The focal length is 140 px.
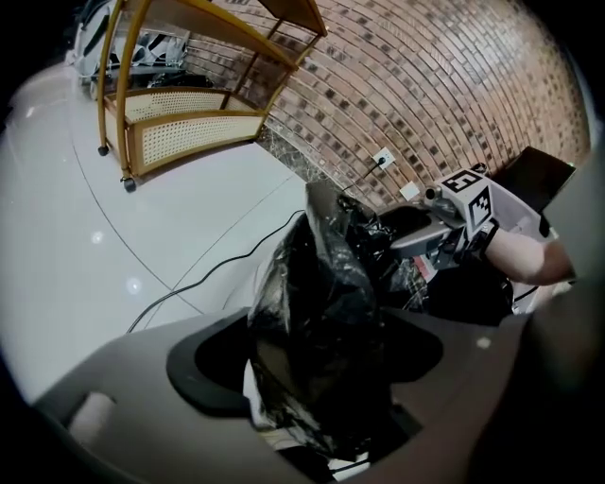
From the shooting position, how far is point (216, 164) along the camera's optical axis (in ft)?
1.521

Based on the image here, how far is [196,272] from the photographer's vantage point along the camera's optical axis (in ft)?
0.912

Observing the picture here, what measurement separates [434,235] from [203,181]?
1.963 feet

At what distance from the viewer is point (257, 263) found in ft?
1.278

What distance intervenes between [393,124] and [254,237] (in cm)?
79.9

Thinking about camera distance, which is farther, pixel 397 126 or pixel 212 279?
pixel 397 126

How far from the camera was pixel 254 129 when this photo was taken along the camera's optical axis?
58.8 centimetres

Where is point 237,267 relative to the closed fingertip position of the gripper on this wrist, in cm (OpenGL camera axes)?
(-18.6, -2.0, -23.7)

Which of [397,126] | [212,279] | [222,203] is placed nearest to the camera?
[212,279]

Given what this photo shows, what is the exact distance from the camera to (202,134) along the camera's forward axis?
347 millimetres

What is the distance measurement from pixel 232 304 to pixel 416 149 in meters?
0.982

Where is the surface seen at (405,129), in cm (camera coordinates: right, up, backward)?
(47.7, 53.3, -50.7)

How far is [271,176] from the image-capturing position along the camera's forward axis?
2.094 ft

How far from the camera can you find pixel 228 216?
1.315 ft

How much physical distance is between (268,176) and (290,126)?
32.3 cm

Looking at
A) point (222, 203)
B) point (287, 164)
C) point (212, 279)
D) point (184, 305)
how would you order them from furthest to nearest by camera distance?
point (287, 164) > point (222, 203) > point (212, 279) > point (184, 305)

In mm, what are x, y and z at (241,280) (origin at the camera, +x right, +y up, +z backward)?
(-164, -103, -338)

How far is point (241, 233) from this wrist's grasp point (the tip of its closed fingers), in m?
0.361

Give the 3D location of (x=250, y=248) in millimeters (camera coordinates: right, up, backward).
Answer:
(-160, -24, -399)

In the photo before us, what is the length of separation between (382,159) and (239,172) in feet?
2.244

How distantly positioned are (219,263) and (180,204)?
207 mm

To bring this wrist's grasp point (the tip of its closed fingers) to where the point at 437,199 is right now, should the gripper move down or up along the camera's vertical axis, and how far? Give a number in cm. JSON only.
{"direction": "up", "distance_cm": 11.6}

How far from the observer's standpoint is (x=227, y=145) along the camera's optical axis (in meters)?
0.556

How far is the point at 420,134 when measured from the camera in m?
0.493

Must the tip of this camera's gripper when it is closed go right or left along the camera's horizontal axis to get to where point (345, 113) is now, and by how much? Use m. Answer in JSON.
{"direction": "right", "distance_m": 0.181}

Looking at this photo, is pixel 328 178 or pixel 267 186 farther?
pixel 328 178

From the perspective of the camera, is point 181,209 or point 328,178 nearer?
point 181,209
